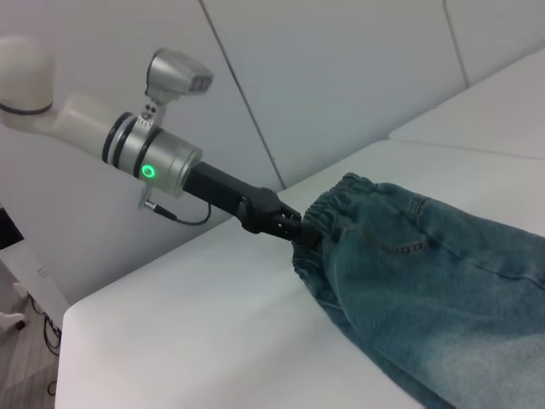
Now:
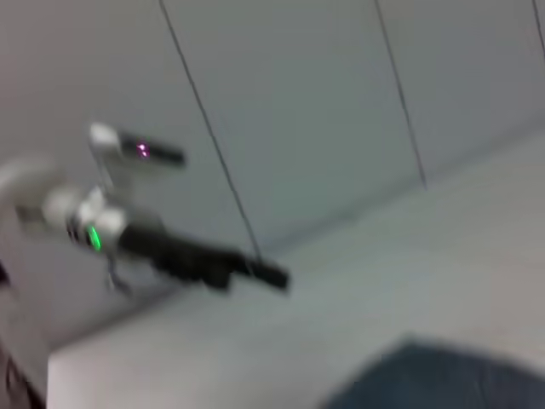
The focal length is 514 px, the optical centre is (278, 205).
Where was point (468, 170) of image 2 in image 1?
[516, 75]
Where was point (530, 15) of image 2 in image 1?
out of view
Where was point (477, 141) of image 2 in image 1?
[524, 41]
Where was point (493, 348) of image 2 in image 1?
out of view
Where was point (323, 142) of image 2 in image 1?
[346, 52]
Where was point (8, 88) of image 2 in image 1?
out of view
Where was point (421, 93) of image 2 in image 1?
out of view
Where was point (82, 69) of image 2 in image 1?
out of view
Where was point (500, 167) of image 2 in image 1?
out of view
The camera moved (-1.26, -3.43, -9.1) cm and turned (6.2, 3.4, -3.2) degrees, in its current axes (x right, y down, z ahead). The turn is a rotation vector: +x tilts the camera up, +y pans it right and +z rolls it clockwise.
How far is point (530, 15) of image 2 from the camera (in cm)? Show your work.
Match in image 1: out of view, so can't triangulate
Depth ≈ 106.9 cm
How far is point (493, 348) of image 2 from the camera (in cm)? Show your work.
Match in image 1: out of view, so can't triangulate
Depth ≈ 48.7 cm
